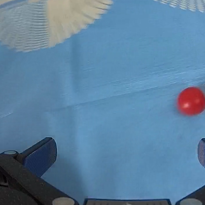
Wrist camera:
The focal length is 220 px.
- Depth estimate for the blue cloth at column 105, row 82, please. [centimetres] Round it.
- Depth: 26 cm.
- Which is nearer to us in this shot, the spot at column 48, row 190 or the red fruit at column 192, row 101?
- The spot at column 48, row 190 sits closer.
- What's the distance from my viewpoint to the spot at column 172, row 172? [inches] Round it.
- 8 in or so.
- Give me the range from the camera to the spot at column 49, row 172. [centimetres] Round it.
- 23 cm.
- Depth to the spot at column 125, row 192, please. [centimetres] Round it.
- Approximately 20 cm.
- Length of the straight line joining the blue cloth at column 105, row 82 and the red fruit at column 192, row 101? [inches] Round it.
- Just about 4 in.
